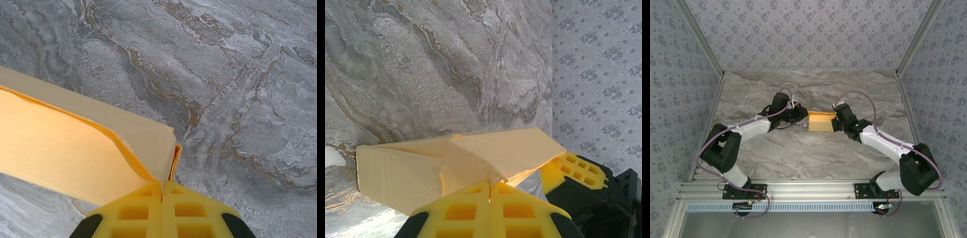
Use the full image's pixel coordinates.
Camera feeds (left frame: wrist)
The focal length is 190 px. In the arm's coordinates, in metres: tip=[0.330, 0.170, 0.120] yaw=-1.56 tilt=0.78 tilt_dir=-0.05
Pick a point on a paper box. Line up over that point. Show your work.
Paper box: pixel (59, 148)
Where the gripper would land: (154, 189)
Gap right in the image ≈ -0.049 m
Gap up in the image ≈ 0.021 m
Image right, in the arm's axes = (cos(yaw), sin(yaw)) = (cos(-1.56), sin(-1.56)) = (0.011, -1.000)
Image up, in the arm's axes = (-sin(yaw), cos(yaw)) = (1.000, 0.011)
Move = gap right · image right + gap up · image up = -0.049 · (0.011, -1.000) + 0.021 · (1.000, 0.011) = (0.020, 0.049) m
New position = tip + move = (0.330, 0.170) + (0.020, 0.049) = (0.350, 0.219) m
Length of the move = √(0.020² + 0.049²) = 0.053 m
Lined up before moving (within 0.02 m)? 0.053 ≥ 0.02, so no
